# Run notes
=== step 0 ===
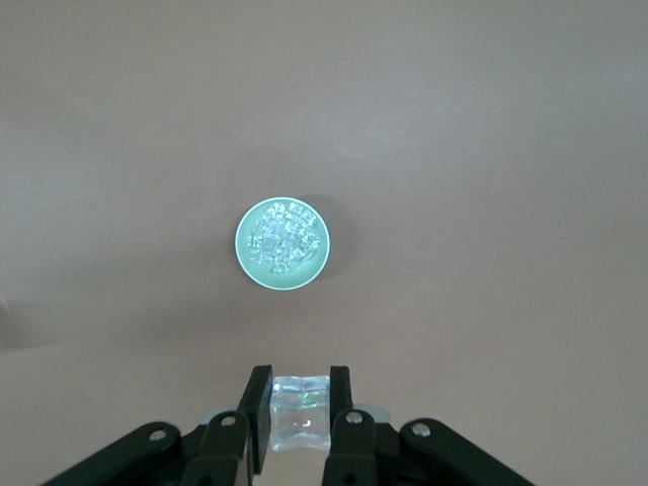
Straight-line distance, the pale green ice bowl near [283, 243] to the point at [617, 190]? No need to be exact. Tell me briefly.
approx 524 mm
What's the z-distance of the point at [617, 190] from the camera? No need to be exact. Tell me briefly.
Roughly 606 mm.
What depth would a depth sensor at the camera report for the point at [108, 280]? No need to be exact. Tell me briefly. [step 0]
Depth: 613 mm.
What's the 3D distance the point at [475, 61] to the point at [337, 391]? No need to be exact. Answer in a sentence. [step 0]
My estimate is 580 mm.
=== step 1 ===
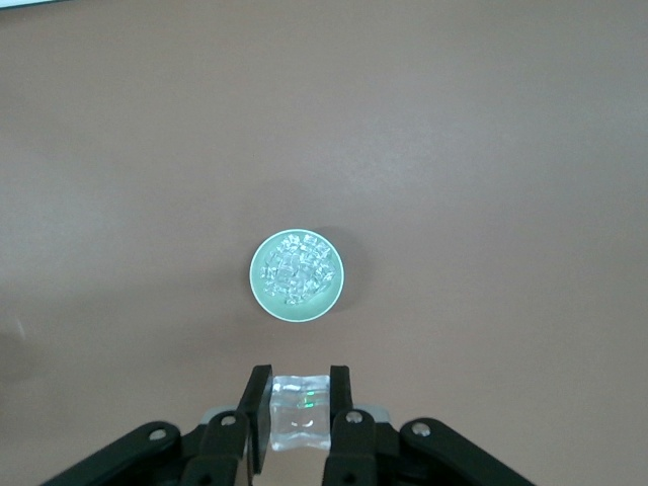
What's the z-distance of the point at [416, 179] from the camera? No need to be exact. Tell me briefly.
Close to 595 mm.
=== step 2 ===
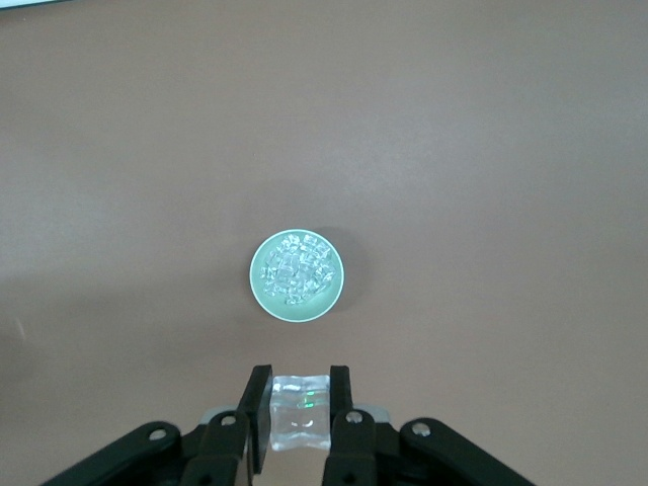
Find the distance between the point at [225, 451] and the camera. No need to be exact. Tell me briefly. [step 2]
Maybe 100 mm.
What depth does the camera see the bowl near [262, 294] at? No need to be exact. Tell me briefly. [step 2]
Around 578 mm.
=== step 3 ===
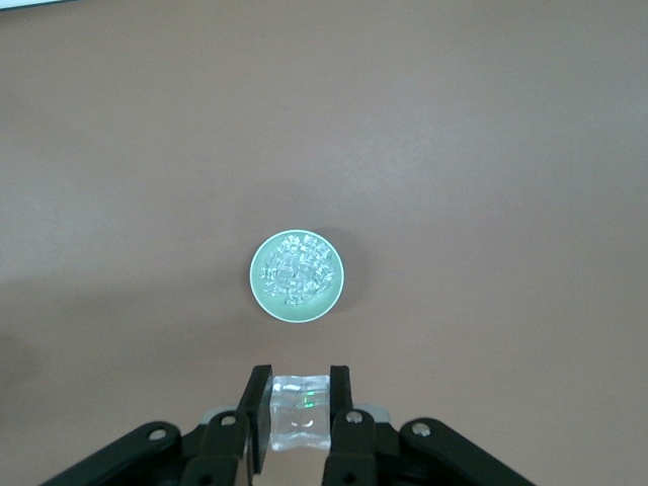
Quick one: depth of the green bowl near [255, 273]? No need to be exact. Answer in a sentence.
It's roughly 572 mm from the lens.
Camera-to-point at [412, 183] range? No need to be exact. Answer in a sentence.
The camera is 596 mm from the point at [412, 183].
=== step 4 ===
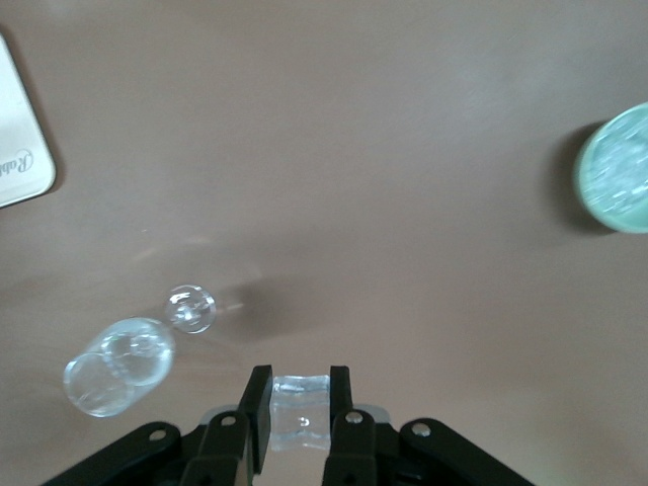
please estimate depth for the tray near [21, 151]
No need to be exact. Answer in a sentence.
It's roughly 511 mm from the lens.
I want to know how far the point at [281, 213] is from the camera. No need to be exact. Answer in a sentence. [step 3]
The camera is 602 mm from the point at [281, 213].
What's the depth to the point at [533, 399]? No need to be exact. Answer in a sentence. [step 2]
I'd say 626 mm.
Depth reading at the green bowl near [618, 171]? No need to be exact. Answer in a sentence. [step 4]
The green bowl near [618, 171] sits about 438 mm away.
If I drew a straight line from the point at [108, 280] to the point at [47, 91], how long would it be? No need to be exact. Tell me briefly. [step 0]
Around 289 mm, point to point.
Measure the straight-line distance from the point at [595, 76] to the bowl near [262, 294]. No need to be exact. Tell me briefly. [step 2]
Straight line: 590 mm.
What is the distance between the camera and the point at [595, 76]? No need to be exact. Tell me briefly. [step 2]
Approximately 578 mm.
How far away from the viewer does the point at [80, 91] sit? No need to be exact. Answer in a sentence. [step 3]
The point at [80, 91] sits about 588 mm away.
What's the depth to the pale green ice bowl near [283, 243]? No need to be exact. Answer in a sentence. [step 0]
Its depth is about 586 mm.
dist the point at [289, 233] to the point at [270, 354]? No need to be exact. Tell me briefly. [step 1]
Around 202 mm.
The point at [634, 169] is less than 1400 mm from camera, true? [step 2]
yes
